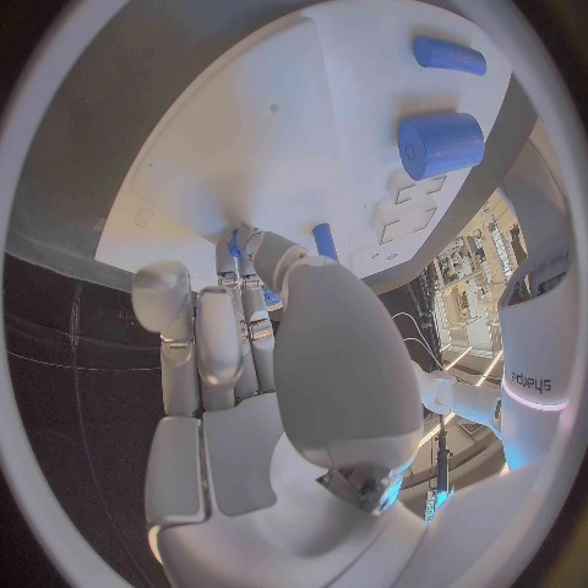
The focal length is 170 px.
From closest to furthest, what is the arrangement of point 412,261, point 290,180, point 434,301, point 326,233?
1. point 290,180
2. point 326,233
3. point 412,261
4. point 434,301

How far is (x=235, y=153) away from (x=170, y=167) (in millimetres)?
39

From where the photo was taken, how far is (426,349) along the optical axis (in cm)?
62.0

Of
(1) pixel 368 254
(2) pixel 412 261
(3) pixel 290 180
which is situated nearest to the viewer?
(3) pixel 290 180

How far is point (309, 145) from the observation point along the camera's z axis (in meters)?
0.084

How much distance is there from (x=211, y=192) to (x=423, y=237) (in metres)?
0.322

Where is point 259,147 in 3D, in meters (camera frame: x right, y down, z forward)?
(-0.017, -0.067, 0.080)

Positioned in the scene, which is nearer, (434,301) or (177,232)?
(177,232)

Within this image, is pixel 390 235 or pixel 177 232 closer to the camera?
pixel 177 232

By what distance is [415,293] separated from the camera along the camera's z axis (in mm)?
699

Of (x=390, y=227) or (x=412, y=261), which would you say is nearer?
(x=390, y=227)

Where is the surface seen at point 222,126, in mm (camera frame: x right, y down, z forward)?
(-33, -68, 63)

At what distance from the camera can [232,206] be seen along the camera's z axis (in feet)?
0.372

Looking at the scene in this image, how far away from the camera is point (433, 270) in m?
0.597

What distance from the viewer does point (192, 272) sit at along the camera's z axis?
0.182m

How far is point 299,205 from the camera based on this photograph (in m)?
0.129

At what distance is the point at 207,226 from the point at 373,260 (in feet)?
0.871

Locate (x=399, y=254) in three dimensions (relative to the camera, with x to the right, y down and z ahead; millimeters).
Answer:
(220, -61, 277)

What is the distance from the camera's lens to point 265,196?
114mm

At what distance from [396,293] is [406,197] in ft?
2.531

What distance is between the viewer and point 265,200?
0.383 feet

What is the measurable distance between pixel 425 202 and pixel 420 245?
0.195 metres

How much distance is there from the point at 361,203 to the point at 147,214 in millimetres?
185
